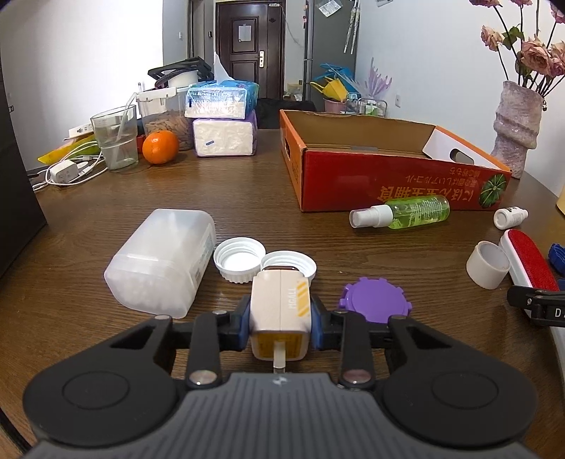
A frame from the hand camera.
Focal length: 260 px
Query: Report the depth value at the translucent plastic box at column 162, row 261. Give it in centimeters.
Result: 16.2 cm.
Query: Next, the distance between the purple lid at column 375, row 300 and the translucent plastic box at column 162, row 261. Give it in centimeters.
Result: 14.5 cm.
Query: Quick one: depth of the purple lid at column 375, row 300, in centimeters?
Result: 16.9 cm.
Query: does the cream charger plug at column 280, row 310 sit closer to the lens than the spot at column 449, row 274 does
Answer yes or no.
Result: Yes.
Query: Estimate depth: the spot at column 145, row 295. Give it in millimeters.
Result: 161 mm.
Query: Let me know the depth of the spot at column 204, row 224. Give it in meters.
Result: 0.206 m.
